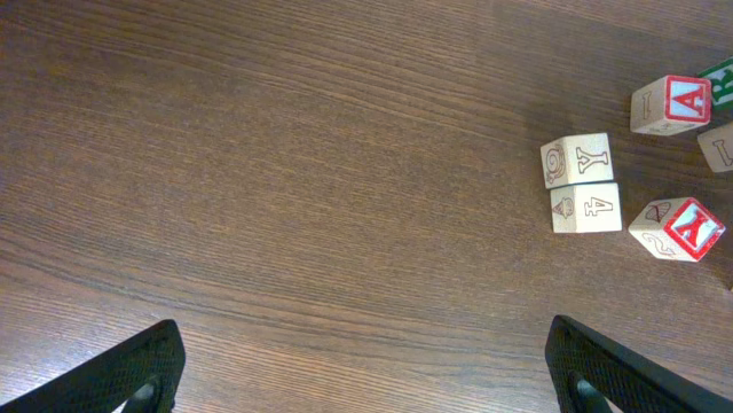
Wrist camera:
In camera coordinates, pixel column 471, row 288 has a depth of 0.26 m.
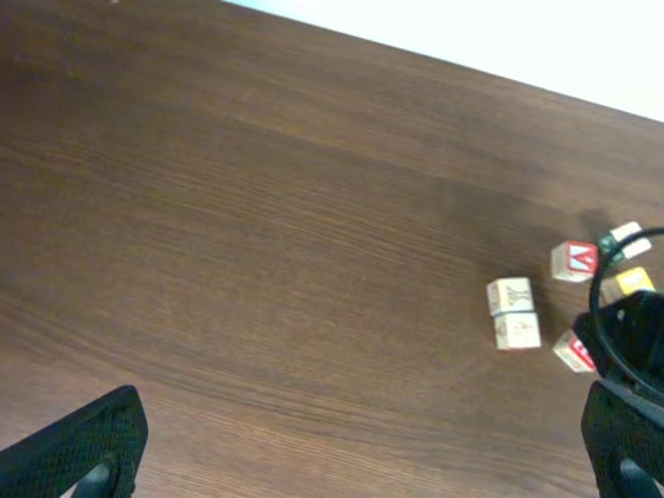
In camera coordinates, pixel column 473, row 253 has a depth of 0.44 m.
